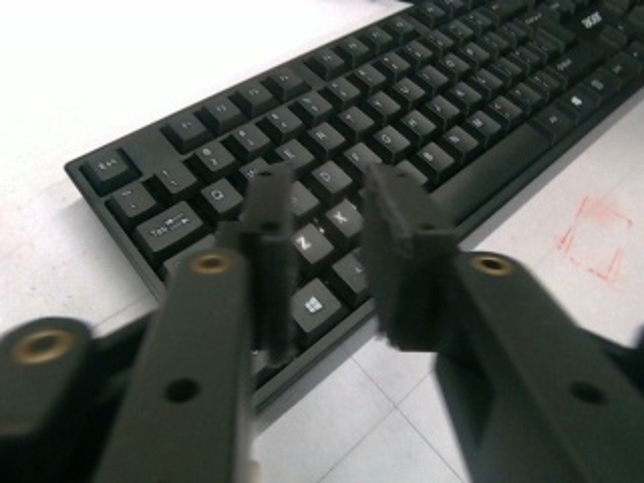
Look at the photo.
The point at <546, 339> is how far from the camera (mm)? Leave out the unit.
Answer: 62
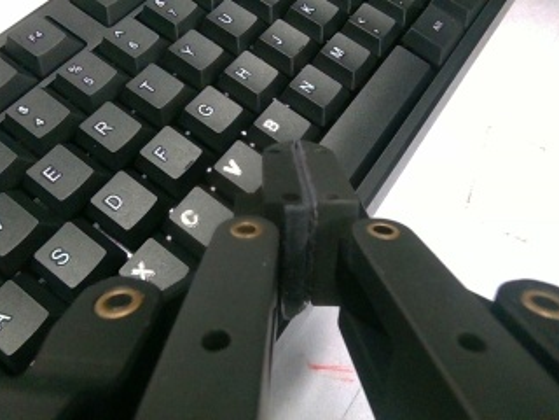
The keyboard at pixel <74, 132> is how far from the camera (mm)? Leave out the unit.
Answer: 110
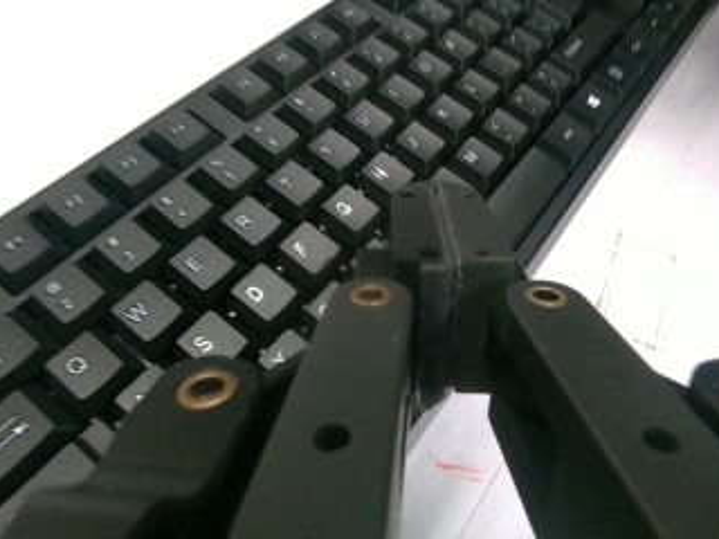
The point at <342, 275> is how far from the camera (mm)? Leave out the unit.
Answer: 147
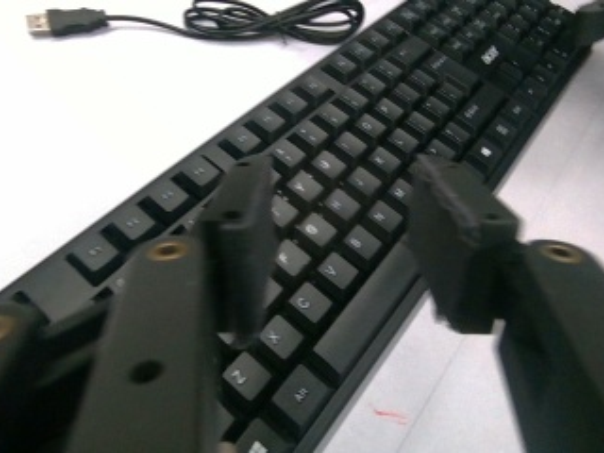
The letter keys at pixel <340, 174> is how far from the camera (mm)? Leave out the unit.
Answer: 203
